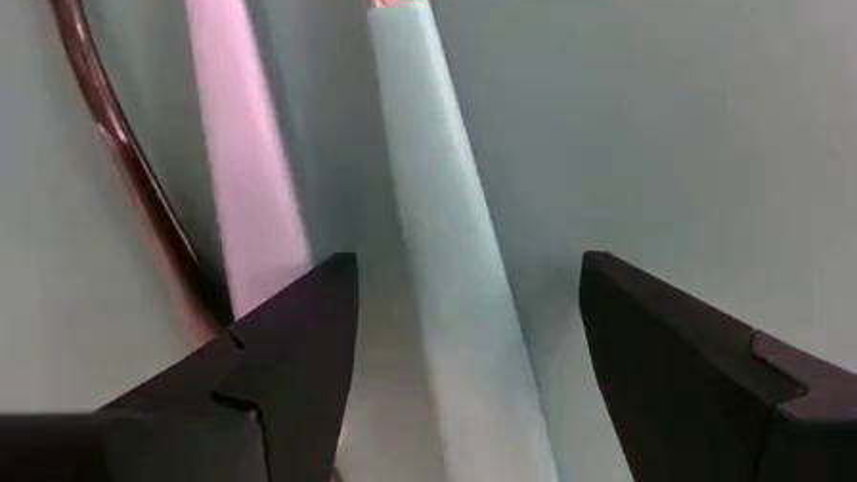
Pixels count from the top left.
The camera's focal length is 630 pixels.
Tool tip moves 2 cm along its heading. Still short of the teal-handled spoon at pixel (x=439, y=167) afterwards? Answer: no
